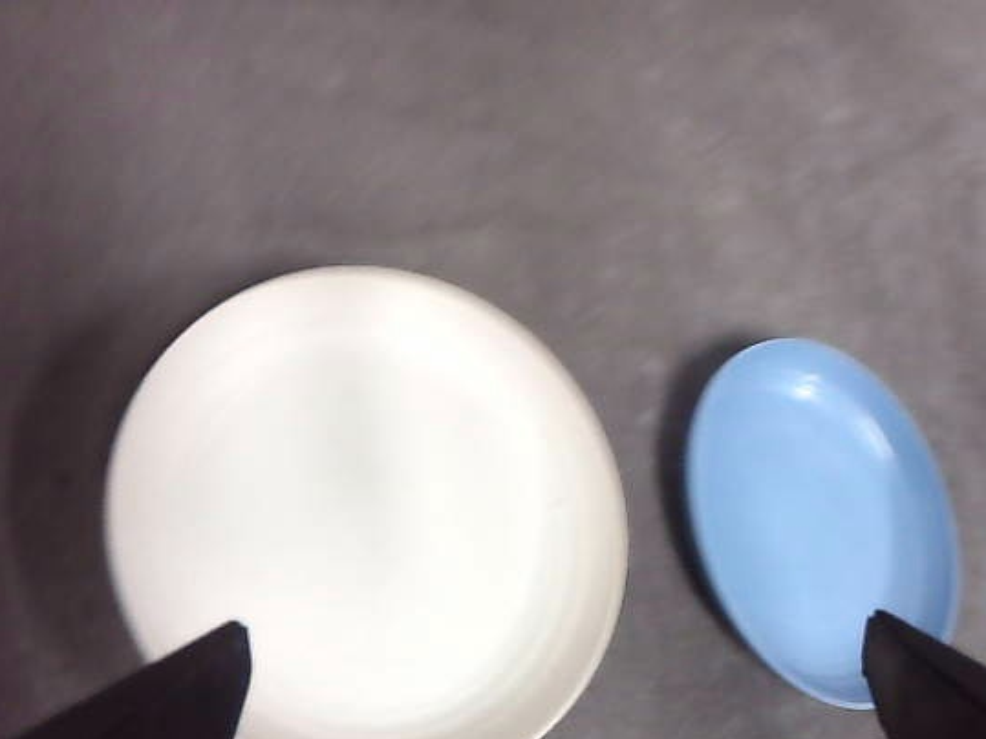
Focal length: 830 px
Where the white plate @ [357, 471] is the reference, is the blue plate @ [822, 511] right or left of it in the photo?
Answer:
Right
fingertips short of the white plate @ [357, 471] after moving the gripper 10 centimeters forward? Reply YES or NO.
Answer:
YES
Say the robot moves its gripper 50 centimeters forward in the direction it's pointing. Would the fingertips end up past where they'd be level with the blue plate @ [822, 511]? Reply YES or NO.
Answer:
YES
